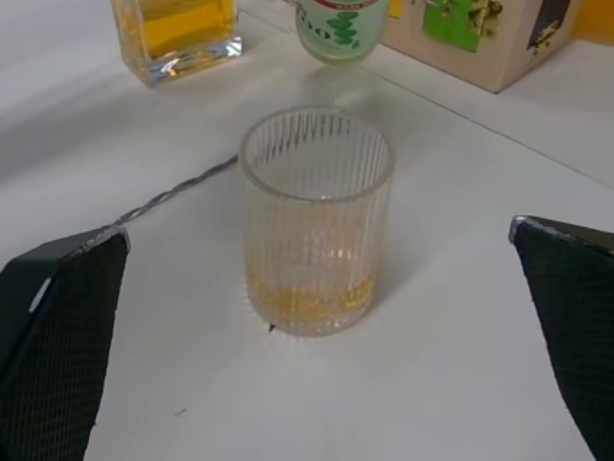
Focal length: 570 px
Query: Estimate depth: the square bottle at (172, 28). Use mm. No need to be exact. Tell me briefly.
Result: Depth: 418 mm.
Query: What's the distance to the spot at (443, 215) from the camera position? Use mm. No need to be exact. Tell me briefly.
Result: That's 349 mm.
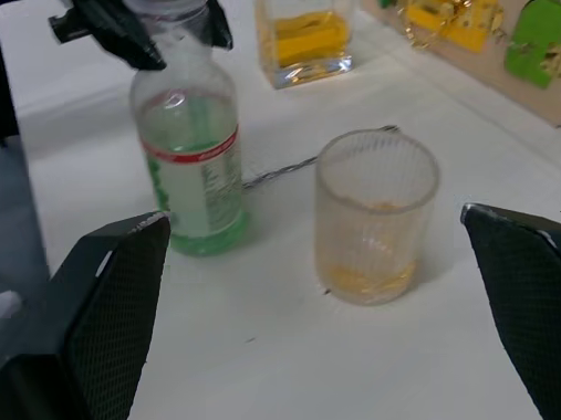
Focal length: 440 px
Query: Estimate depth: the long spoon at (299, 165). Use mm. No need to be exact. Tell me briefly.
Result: Depth: 370 mm.
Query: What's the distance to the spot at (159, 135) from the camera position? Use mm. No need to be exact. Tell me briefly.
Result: That's 243 mm.
